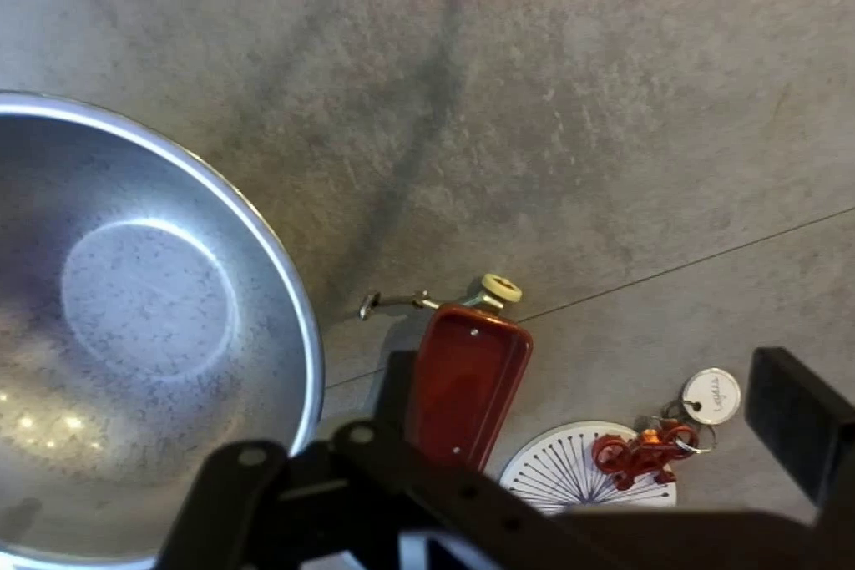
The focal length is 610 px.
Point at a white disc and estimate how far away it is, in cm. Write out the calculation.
Pixel: (710, 390)
Opposite edges: (695, 420), (727, 372)
Apparent size = √((727 - 695)² + (420 - 372)²) = 58 px
True size ≈ 3.2 cm
Depth = focal length · true size / apparent size = 610 · 3.2 / 58 = 33.7 cm
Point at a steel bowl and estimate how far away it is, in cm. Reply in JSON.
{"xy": [124, 339], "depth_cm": 31.5}
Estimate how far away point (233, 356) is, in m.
0.317
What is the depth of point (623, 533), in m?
0.090
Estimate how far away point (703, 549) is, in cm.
8.8
